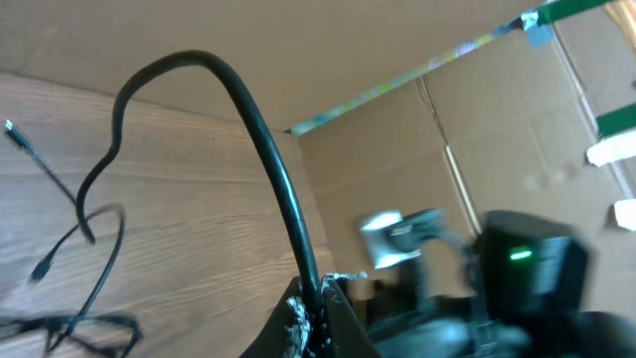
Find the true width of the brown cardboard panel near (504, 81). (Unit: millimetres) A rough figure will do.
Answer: 209 millimeters
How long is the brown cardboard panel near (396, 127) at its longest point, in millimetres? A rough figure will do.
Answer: 432 millimeters
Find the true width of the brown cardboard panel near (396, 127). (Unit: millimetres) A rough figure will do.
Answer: 209 millimeters
